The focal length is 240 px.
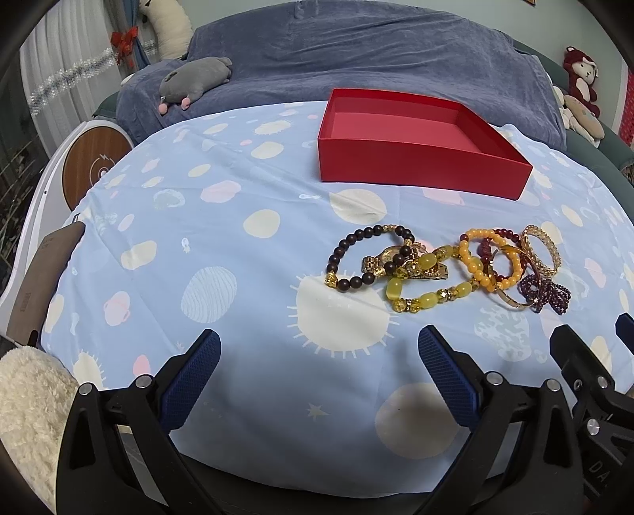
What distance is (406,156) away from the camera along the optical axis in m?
0.20

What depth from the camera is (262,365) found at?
0.429 ft

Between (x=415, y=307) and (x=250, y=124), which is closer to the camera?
(x=415, y=307)

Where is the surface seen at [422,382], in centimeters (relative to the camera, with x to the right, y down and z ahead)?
(5.9, 7.1, 11.7)

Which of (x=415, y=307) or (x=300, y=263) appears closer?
(x=415, y=307)

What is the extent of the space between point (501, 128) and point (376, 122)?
31.6 centimetres

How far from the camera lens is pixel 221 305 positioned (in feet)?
0.52

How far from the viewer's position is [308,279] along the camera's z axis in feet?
0.55

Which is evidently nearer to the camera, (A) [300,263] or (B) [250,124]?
(A) [300,263]

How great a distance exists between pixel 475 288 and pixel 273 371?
149mm

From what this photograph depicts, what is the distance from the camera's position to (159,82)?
0.78 metres

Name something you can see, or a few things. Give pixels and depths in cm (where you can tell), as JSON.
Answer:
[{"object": "yellow-green bead bracelet", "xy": [426, 295]}, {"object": "empty red box", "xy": [419, 166], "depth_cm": 21.1}, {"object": "dark bead bracelet", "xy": [358, 260]}, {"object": "grey plush toy", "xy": [194, 81], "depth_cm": 80.0}, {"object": "light blue spotted cloth", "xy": [222, 221], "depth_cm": 21.4}, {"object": "orange bead bracelet", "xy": [473, 261]}]

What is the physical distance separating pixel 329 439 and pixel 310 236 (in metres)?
0.15

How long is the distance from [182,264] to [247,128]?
303 millimetres

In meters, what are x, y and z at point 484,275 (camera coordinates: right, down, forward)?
(0.129, 0.014, 0.157)

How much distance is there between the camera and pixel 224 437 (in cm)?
10.2

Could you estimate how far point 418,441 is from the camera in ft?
0.31

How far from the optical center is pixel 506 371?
10.9 centimetres
